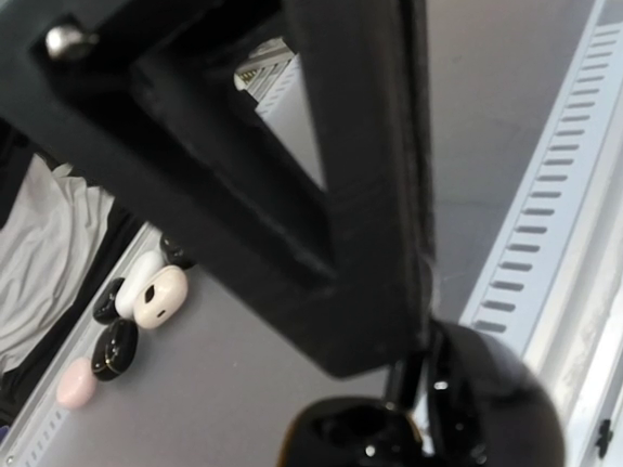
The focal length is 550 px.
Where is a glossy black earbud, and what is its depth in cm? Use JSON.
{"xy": [116, 344], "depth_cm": 42.6}
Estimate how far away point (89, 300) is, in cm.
65.5
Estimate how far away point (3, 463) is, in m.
0.480
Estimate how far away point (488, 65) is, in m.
0.374
